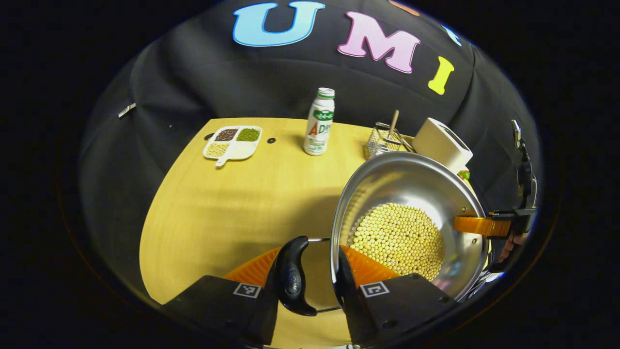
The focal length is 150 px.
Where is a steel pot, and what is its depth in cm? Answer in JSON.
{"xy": [412, 188], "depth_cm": 21.4}
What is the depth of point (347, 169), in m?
0.403
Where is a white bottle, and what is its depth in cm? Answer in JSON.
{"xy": [319, 120], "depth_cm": 33.4}
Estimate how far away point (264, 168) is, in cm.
37.3
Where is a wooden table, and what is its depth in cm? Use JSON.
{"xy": [232, 203], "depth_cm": 29.2}
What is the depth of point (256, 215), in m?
0.284
